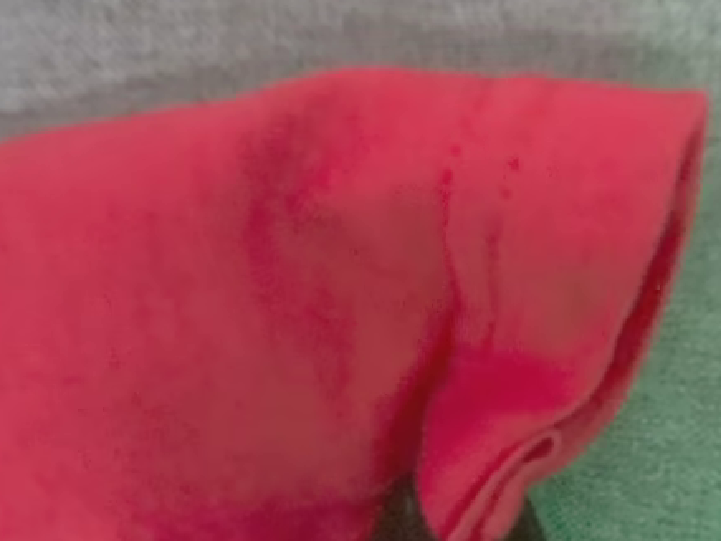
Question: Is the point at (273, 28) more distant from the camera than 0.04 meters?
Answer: yes

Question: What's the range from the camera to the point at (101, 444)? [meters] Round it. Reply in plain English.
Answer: Close to 0.09 meters.

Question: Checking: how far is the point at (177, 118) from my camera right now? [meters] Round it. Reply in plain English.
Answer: 0.09 meters from the camera.

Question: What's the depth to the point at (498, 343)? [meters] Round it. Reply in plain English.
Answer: 0.08 meters.

